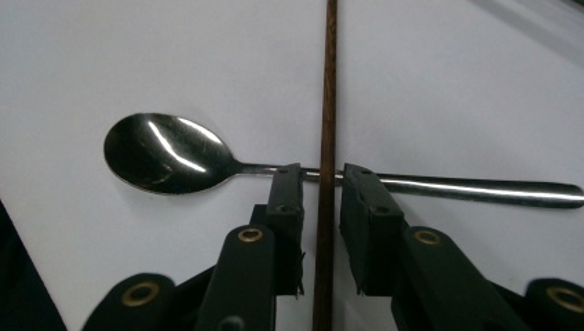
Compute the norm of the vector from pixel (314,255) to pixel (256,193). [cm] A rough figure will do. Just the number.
4
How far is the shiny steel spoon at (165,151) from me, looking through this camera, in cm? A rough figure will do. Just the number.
13
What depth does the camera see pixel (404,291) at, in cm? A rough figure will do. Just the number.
7
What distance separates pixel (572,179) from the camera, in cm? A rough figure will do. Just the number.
11
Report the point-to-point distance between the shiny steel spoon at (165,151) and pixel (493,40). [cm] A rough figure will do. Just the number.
16
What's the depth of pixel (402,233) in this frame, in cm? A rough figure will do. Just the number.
7
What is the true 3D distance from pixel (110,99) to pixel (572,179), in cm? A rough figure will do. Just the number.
21
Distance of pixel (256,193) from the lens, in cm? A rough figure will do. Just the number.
12
